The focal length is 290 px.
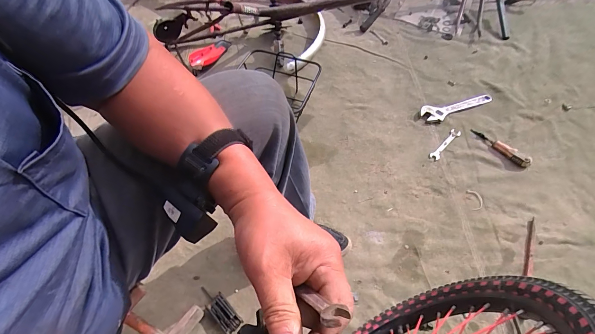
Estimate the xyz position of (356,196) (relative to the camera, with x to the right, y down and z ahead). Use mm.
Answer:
(168, 82, 829)

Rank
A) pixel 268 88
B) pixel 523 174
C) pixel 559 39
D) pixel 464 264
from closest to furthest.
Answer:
pixel 268 88 → pixel 464 264 → pixel 523 174 → pixel 559 39

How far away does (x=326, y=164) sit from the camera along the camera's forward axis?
0.883m

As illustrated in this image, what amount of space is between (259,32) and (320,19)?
27.2 centimetres

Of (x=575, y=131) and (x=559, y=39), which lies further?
(x=559, y=39)

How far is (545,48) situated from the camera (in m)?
1.064

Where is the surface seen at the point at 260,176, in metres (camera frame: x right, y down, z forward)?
(-0.033, 0.008, 0.265)

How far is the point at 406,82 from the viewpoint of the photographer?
1.024 meters

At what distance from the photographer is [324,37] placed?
118.8 cm

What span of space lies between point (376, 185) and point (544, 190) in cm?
45.6

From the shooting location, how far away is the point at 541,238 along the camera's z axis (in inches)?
29.29

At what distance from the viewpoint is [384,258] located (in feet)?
2.417

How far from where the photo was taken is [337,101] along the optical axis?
1.010 metres

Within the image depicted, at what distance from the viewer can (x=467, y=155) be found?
34.56 inches

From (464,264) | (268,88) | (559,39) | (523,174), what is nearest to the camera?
(268,88)

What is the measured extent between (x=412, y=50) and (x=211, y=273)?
1.016m

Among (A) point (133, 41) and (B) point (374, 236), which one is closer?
(A) point (133, 41)

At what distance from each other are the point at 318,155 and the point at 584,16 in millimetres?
1210

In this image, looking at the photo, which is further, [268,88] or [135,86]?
[268,88]

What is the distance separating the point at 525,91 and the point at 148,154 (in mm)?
1146

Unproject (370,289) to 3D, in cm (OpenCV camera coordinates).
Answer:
(17.3, 29.2, 69.7)

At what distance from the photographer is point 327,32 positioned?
122.6 centimetres

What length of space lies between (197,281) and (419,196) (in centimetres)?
62.5
